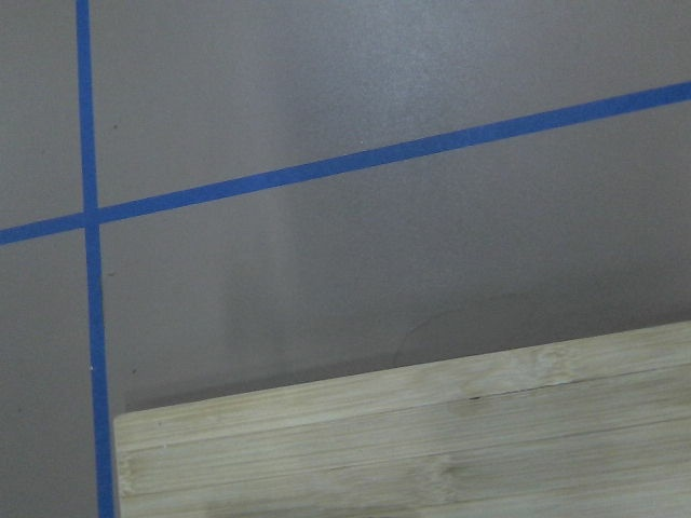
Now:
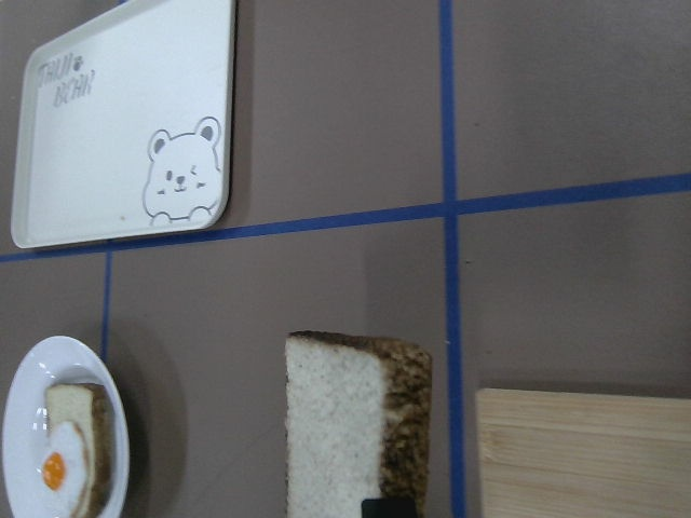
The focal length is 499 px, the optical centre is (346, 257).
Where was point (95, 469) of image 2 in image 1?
out of view
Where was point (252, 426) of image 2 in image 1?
out of view
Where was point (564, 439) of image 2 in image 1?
[200, 450]
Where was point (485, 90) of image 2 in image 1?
[121, 93]
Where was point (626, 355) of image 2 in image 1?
[260, 349]
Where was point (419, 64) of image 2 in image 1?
[56, 67]
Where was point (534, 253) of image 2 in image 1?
[174, 257]
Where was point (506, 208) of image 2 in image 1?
[146, 214]
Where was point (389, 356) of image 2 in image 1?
moved
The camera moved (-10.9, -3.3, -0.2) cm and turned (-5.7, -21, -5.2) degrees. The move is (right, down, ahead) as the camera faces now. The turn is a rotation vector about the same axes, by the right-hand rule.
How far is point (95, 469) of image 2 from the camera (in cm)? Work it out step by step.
In image 1: out of view, so can't triangulate
Depth ≈ 46.9 cm
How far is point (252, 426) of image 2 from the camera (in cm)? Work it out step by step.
In image 1: out of view, so can't triangulate
Depth ≈ 42.4 cm
